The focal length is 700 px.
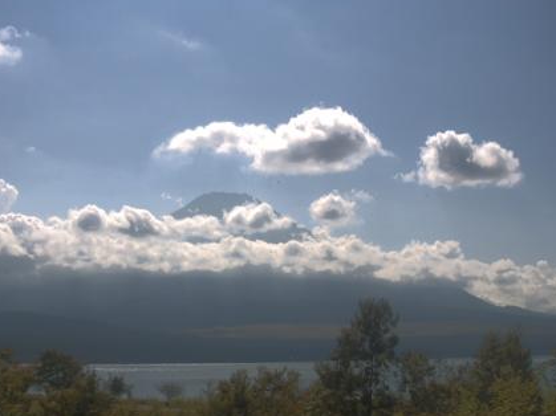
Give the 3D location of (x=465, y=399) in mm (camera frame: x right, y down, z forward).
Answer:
(4141, 4273, 15635)

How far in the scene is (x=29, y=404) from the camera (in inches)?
1333

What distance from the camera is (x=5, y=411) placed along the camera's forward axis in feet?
78.8

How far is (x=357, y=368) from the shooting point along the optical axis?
147ft

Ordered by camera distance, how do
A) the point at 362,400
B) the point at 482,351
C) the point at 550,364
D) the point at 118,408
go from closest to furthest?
1. the point at 550,364
2. the point at 118,408
3. the point at 362,400
4. the point at 482,351

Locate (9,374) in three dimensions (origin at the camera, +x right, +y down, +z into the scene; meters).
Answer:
(-13.01, 8.09, 32.60)

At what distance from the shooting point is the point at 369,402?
42.9 metres

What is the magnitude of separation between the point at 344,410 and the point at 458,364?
1022 inches

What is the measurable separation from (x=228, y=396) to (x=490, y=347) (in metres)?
34.9

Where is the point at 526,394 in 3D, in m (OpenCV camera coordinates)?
(4.76, 3.61, 13.65)

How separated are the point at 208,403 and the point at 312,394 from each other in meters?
11.2

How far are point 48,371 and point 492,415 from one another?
232 ft

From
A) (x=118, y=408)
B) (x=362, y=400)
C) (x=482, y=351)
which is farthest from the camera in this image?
(x=482, y=351)

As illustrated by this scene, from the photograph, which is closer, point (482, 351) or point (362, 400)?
point (362, 400)

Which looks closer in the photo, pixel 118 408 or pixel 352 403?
pixel 118 408

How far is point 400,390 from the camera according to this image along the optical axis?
4738cm

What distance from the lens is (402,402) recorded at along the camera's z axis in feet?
149

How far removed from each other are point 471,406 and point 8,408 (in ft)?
56.1

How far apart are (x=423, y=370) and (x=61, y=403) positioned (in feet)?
91.3

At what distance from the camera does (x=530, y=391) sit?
45.4 feet

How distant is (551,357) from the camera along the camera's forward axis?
19.4 m

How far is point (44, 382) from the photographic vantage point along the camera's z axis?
7357 centimetres
